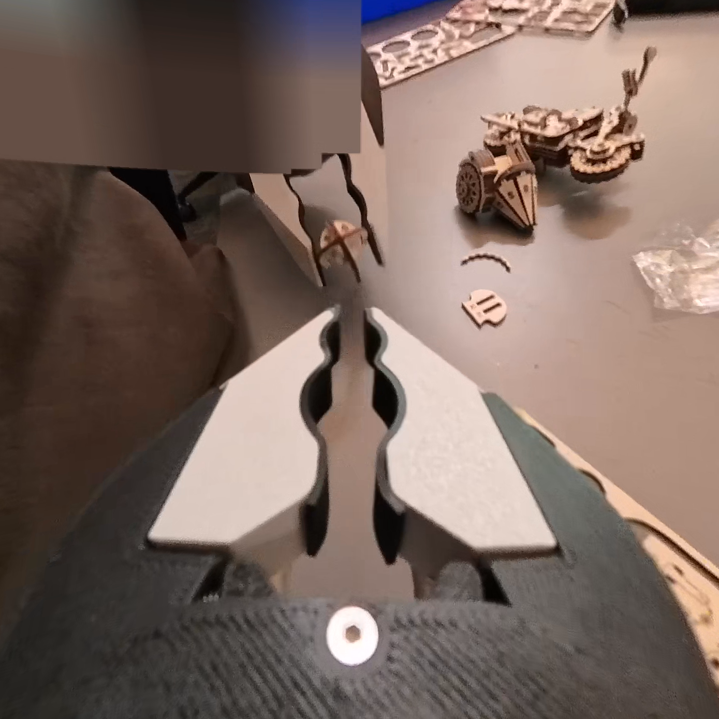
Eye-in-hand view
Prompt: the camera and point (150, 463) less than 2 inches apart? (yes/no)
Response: no

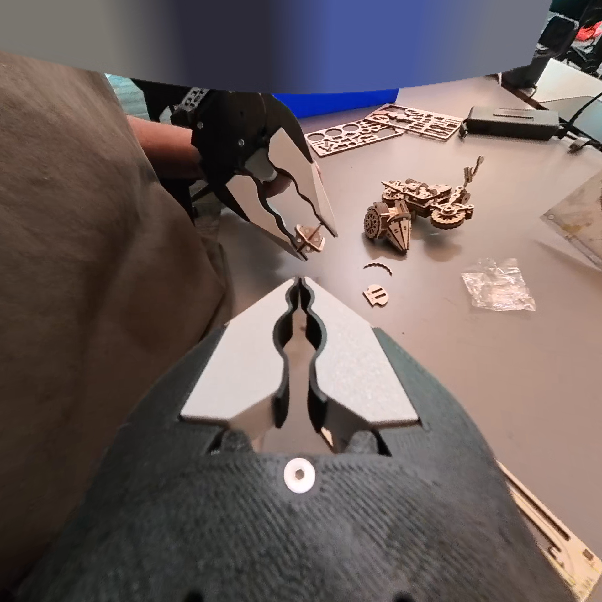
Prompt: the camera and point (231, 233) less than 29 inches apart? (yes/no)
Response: yes

